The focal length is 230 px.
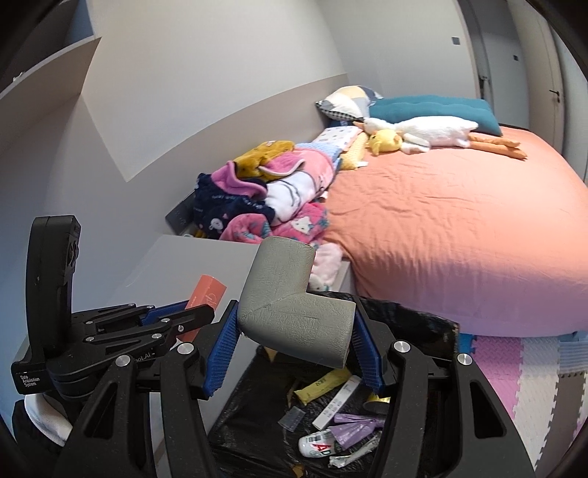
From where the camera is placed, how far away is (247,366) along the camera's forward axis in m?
0.347

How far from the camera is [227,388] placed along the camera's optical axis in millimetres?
306

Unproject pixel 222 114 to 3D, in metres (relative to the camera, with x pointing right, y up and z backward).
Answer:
(-0.312, 0.557, -0.787)

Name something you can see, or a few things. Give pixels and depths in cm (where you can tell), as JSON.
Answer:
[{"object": "small white bottle", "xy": [316, 445]}, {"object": "yellow sachet", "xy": [323, 382], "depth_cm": 44.4}, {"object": "test strip", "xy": [338, 405], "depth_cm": 38.9}, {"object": "grey l-shaped foam corner guard", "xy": [294, 316], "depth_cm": 9.8}]

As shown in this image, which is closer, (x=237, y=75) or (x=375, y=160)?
(x=237, y=75)

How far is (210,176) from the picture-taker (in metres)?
0.640

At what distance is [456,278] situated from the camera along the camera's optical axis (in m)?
0.574

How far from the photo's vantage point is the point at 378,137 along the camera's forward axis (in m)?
1.129

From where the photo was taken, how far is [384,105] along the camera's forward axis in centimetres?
139.5

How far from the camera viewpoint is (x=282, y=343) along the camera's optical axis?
0.095 m

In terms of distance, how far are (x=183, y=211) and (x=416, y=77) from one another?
259.0cm

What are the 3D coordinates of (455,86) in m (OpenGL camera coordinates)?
(1.720, 1.734, -1.470)

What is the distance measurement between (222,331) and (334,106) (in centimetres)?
175.5

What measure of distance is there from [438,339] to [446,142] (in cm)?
122.0

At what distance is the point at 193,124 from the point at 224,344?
33.85 inches

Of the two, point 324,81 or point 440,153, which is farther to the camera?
point 324,81

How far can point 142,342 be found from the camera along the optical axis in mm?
99

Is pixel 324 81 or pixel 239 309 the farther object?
pixel 324 81
